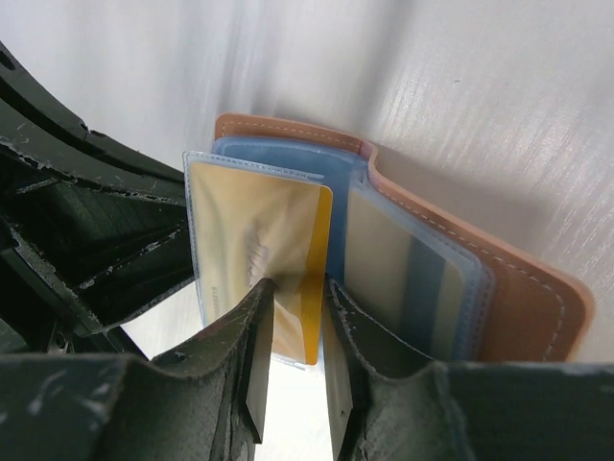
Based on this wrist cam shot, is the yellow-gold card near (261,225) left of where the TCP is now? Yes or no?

yes

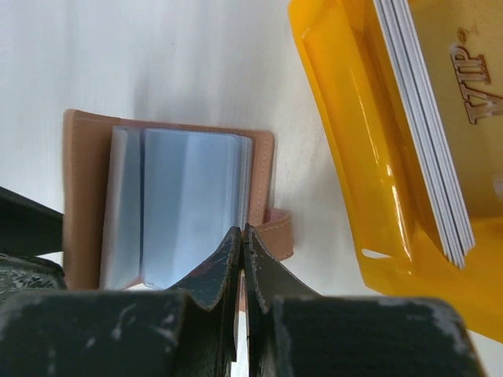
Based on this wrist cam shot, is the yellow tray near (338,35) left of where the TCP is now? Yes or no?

no

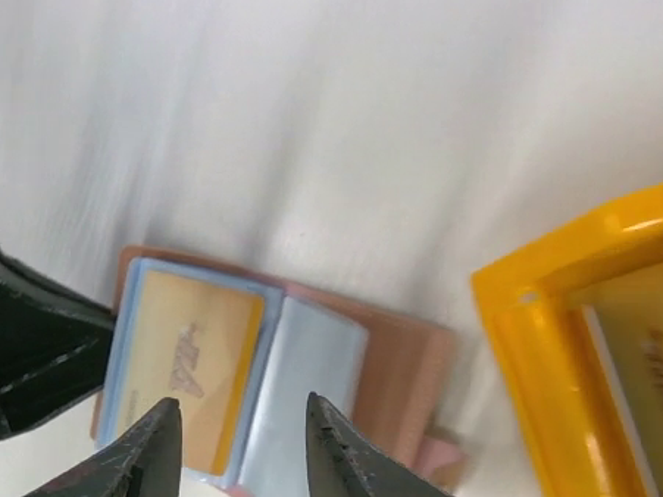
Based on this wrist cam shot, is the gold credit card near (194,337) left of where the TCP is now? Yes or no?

yes

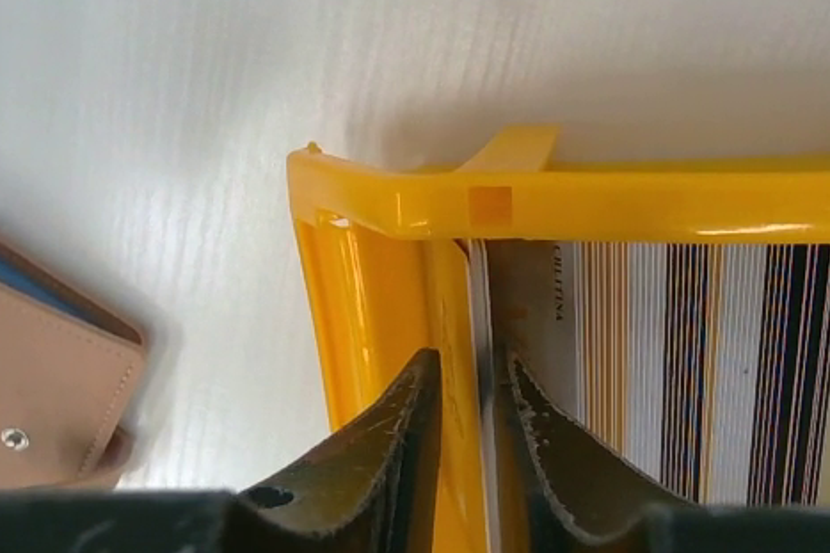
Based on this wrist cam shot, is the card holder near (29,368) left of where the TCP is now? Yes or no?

yes

